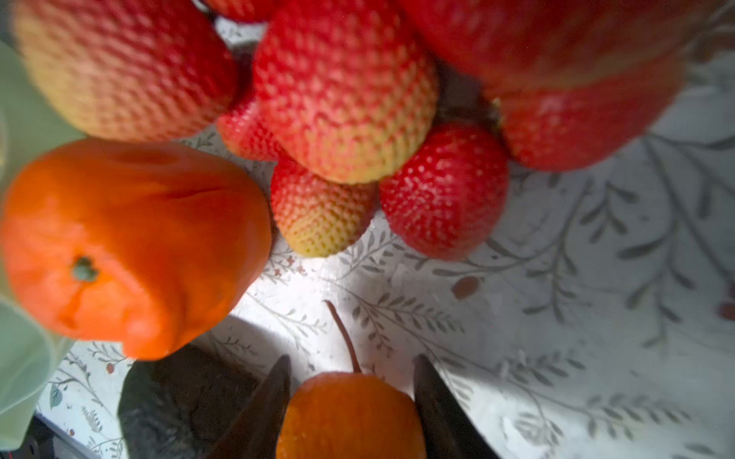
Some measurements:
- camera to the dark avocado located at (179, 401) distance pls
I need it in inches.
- Approx. 4.4 in.
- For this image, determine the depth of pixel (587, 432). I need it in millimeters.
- Approx. 95 mm.
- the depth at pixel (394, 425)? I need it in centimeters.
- Approx. 7.2 cm.
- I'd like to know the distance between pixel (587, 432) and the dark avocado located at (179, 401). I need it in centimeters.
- Approx. 16.4 cm.
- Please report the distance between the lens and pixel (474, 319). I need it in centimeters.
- Approx. 10.1 cm.
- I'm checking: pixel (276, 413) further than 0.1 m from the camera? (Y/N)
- N.
